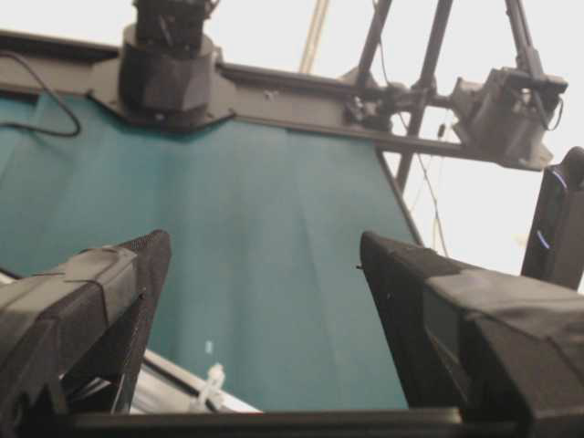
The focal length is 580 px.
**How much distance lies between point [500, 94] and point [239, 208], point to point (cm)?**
46.5 cm

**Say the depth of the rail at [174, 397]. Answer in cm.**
42.7 cm

